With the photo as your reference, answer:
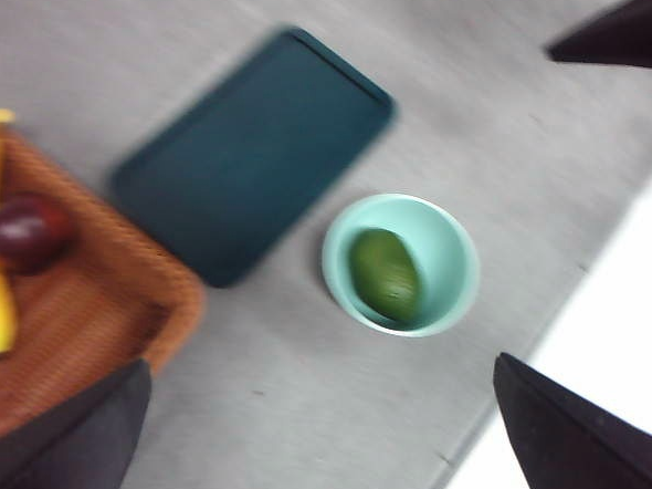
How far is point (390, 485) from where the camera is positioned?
401 mm

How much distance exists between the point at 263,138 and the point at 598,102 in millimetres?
355

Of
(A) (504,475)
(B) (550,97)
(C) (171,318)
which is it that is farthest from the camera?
(B) (550,97)

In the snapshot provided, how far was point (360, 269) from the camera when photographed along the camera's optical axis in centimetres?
42.2

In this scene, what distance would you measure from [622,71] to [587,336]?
30.3cm

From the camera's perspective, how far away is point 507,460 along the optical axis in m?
0.41

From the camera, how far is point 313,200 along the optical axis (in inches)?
19.00

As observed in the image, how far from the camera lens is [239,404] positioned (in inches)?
16.41

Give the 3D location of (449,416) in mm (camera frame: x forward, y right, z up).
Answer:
(422, 103, -144)

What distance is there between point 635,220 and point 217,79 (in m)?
0.44

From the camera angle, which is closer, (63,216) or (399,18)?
(63,216)

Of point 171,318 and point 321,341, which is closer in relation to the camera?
point 171,318

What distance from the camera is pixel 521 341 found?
447 millimetres

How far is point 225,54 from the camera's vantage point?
0.54 meters

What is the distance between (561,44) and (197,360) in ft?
1.16

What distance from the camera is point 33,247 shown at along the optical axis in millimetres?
397

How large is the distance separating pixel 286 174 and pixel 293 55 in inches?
5.55

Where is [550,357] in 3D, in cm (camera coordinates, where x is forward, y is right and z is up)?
(44.3, 19.8, -10.0)

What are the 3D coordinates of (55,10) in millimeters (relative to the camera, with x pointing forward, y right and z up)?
(549, -294, 254)

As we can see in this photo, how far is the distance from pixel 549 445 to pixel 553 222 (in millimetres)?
433

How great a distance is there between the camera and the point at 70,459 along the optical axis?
0.09 m

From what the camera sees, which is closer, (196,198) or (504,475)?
(504,475)

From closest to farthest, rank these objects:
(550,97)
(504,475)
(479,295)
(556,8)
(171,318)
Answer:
(171,318)
(504,475)
(479,295)
(550,97)
(556,8)
